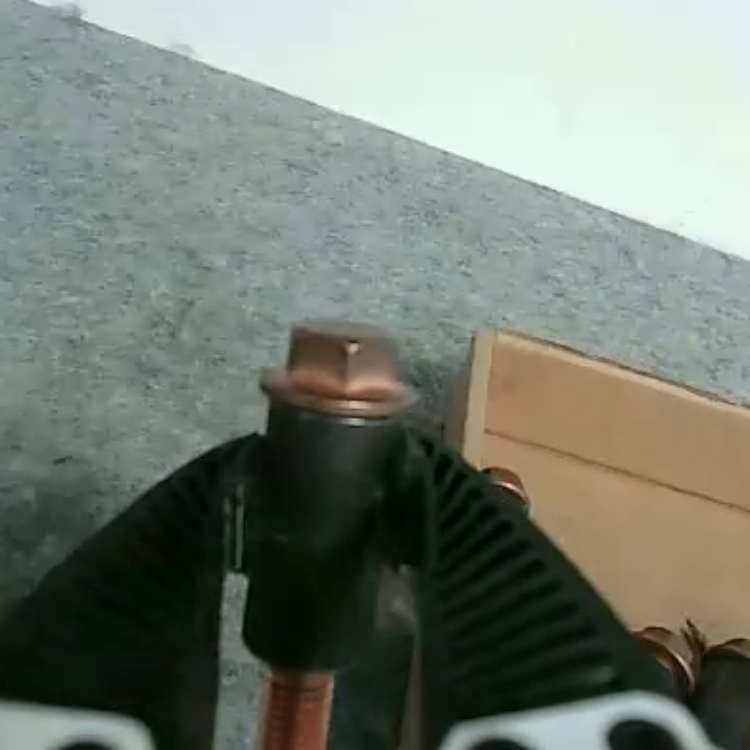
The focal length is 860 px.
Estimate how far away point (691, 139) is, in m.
0.415
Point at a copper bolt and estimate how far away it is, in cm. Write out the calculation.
Location: (342, 371)
Opposite edges: (336, 415), (343, 323)
Apparent size = √((343 - 336)² + (415 - 323)²) = 92 px
Physical size ≈ 1.3 cm
Depth = focal length × physical size / apparent size = 860 × 1.3 / 92 = 12.2 cm
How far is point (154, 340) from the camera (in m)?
0.281
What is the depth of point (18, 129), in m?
0.356
